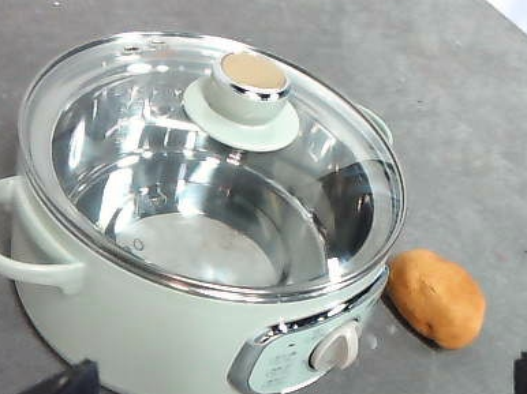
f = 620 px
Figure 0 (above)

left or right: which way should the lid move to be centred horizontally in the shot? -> Right
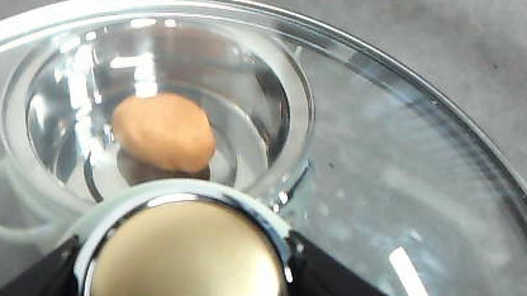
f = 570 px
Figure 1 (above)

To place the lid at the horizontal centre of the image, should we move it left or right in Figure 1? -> Left
